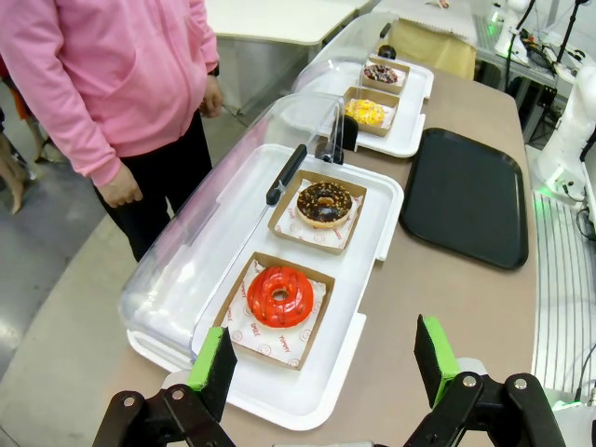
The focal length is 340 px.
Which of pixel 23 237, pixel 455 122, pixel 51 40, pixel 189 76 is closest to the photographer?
pixel 51 40

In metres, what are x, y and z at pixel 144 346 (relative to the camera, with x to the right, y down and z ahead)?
(-0.226, 0.149, 0.422)

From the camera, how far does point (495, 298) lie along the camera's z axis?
0.50m

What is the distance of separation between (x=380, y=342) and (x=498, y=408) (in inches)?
15.20

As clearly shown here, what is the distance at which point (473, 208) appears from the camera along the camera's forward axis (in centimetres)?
60.6

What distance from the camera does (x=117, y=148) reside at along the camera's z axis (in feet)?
2.03

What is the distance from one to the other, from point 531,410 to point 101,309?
173.6 cm

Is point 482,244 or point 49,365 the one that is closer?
point 482,244

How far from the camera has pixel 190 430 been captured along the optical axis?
82 millimetres

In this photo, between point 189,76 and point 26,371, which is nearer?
point 189,76

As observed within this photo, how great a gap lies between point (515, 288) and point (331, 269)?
13.12 inches

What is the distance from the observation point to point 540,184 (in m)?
0.84

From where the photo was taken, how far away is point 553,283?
66.6 centimetres

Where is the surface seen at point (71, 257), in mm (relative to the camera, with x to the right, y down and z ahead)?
(-1327, 93, 1592)

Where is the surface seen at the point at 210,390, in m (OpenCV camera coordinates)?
(-0.034, 0.054, 0.111)

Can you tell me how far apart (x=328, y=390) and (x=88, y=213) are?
1.97m

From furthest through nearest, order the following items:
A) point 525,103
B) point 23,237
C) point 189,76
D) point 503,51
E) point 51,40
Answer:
point 525,103 → point 23,237 → point 503,51 → point 189,76 → point 51,40

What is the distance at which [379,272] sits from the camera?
525 millimetres

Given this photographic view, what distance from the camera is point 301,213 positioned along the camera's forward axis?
1.826 ft

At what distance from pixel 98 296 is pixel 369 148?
148.5 cm

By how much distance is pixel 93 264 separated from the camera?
1.57 metres

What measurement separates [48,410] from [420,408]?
5.342 ft

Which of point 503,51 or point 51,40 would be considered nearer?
point 51,40
